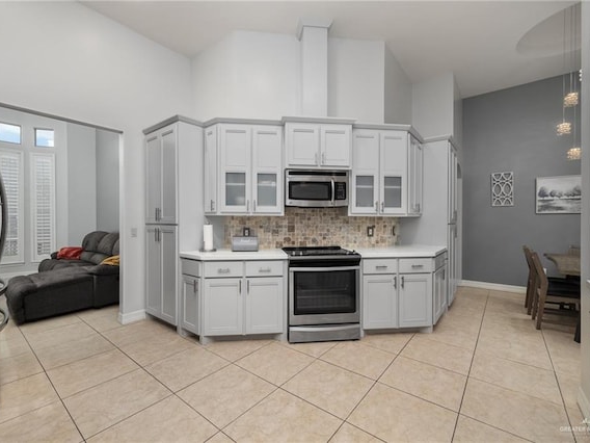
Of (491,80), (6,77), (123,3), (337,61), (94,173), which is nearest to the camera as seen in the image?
(6,77)

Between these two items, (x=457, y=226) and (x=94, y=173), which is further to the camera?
(x=94, y=173)

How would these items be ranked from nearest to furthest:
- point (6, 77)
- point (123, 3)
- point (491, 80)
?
point (6, 77) < point (123, 3) < point (491, 80)

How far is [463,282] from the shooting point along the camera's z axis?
5.60 m

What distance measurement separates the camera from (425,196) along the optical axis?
4.01 m

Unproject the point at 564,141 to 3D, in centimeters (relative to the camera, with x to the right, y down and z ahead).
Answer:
(441, -130, 478)

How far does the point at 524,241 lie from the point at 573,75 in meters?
2.74

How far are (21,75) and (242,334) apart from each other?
126 inches

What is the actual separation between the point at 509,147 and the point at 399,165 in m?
3.07

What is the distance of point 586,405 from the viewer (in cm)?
188

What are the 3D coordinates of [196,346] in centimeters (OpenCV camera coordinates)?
(-100, 127, 284)

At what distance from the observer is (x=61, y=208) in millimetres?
6067

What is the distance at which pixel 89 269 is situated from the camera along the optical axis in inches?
157

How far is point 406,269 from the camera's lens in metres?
3.15

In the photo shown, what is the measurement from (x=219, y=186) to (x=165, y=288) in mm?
1340

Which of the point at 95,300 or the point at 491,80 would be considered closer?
the point at 95,300

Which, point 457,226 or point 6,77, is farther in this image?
point 457,226

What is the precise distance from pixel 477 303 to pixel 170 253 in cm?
450

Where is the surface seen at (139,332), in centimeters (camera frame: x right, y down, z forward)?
(-177, 126, 317)

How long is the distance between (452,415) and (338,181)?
2.36m

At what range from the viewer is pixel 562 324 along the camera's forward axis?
354 centimetres

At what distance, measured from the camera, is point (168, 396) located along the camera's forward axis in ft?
6.63

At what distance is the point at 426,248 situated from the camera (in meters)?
3.71
